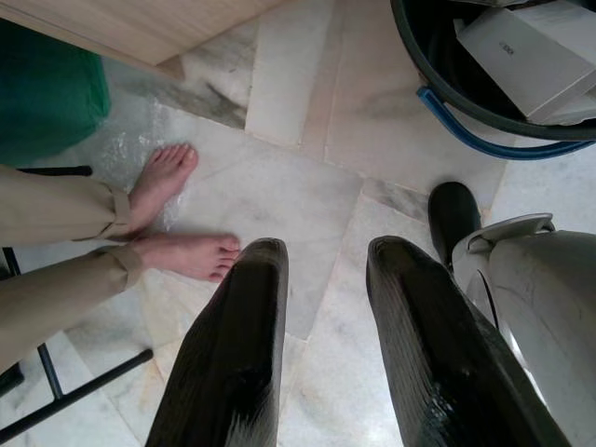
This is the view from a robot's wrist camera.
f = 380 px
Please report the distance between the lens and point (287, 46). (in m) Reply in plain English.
As far as I can tell, point (287, 46) is 0.646 m from the camera.
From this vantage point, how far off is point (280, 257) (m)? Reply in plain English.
The range from the camera to point (280, 257) is 0.086 m.
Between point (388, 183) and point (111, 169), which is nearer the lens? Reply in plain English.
Point (111, 169) and point (388, 183) differ in depth, and the closer of them is point (388, 183).
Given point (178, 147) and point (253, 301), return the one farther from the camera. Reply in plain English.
Of point (178, 147) and point (253, 301), the one sitting further away is point (178, 147).
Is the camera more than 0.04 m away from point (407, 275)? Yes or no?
Yes
